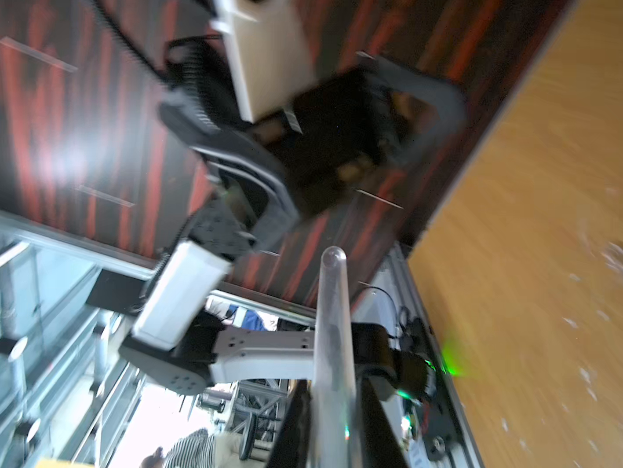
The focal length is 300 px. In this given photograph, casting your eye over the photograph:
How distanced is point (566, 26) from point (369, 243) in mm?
512

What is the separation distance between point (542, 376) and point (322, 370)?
349 millimetres

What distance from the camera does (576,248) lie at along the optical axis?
12.42 inches

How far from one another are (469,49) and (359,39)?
0.653 feet

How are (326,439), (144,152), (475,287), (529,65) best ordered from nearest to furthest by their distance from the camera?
(326,439) < (475,287) < (529,65) < (144,152)

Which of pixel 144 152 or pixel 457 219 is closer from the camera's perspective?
pixel 457 219

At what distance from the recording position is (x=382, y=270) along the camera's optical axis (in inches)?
29.85

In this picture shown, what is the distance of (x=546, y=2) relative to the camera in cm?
46.6

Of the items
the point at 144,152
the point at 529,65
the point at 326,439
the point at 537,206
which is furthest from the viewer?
the point at 144,152

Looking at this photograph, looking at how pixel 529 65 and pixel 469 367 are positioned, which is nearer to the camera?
pixel 469 367

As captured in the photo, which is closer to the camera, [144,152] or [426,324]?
[426,324]

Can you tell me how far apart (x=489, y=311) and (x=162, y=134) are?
655mm

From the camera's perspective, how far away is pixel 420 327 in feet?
1.74

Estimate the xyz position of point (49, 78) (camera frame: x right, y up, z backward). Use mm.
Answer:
(-483, 268, -569)

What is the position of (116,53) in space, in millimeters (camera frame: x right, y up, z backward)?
(-345, 300, -539)

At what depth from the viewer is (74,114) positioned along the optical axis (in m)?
0.60

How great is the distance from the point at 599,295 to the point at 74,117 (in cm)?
86.5

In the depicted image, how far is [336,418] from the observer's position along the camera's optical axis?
77 mm

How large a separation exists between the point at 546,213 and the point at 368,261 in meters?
0.45

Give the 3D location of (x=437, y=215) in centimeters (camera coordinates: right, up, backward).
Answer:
(26.4, 3.6, -59.9)

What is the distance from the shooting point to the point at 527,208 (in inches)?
15.49

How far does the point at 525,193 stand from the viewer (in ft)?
1.32

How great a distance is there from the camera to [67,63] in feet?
1.82
